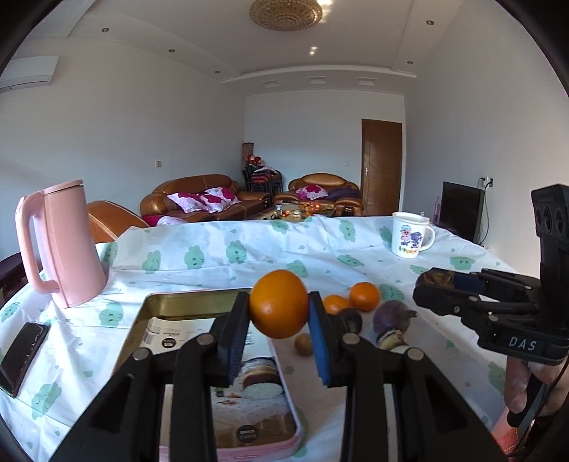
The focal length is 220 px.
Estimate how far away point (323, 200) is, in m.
3.421
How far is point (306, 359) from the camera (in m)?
0.213
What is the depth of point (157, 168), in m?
2.542
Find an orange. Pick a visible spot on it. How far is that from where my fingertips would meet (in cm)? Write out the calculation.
Where the fingertips would meet: at (278, 299), depth ≈ 13.1 cm
Orange: at (279, 295), depth ≈ 10.7 cm
Forward = object depth − fingertip depth = 10.7 − 13.1 = -2.4 cm
Right of the fingertips ≈ 0.1 cm
Down from the fingertips ≈ -0.8 cm
Distance = √(forward² + right² + down²) = √((-2.4)² + 0.1² + (-0.8)²) = 2.5 cm
